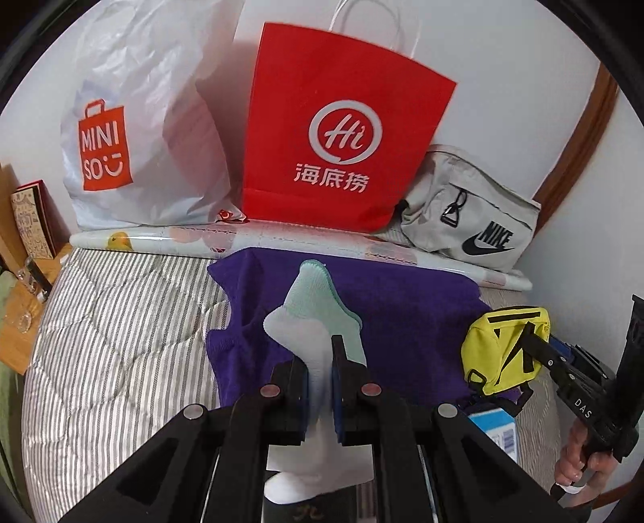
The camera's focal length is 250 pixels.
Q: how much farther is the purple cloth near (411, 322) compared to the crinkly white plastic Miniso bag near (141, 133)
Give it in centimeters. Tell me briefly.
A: Something like 14.7 centimetres.
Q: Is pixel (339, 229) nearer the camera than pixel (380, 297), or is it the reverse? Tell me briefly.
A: The nearer one is pixel (380, 297).
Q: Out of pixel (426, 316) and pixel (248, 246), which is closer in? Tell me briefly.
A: Pixel (248, 246) is closer to the camera.
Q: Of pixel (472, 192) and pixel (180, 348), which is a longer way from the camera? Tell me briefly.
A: Pixel (472, 192) is further away.
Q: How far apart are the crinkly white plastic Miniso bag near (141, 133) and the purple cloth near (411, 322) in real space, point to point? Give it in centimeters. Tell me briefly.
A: Roughly 37.7 centimetres in a straight line.
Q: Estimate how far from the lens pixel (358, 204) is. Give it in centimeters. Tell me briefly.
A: Close to 33.7 centimetres.
